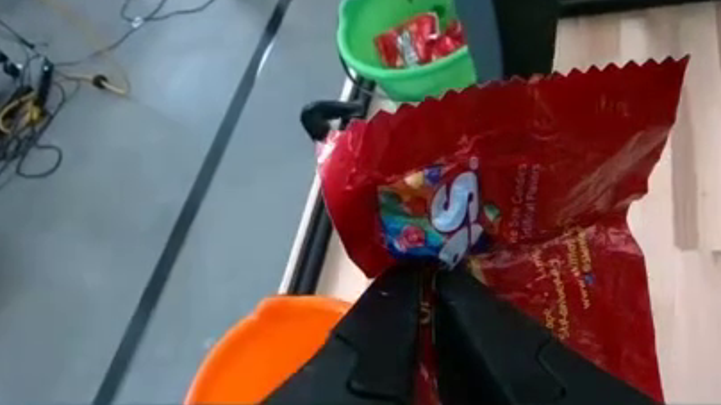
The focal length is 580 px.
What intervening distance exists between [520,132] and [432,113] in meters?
0.016

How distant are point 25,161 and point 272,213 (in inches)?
56.14

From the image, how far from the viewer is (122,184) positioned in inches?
87.66

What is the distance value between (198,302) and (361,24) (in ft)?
4.479

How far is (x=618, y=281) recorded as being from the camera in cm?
11.5

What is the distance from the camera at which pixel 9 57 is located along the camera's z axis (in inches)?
119.35

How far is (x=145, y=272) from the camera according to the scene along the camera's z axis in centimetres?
192.8

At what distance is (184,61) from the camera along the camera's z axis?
2507 millimetres

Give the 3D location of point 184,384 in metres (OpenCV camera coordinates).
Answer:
(-0.489, 0.507, 1.632)

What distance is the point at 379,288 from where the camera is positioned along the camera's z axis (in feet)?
0.305

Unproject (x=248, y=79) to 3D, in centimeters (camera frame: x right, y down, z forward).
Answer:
(-43.4, -48.2, 225.5)

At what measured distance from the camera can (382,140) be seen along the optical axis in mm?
92

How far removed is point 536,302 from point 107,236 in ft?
7.229

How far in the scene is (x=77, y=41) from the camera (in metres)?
2.982

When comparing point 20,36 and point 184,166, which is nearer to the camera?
point 184,166

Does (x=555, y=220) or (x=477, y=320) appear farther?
(x=555, y=220)

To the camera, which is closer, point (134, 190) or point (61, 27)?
point (134, 190)
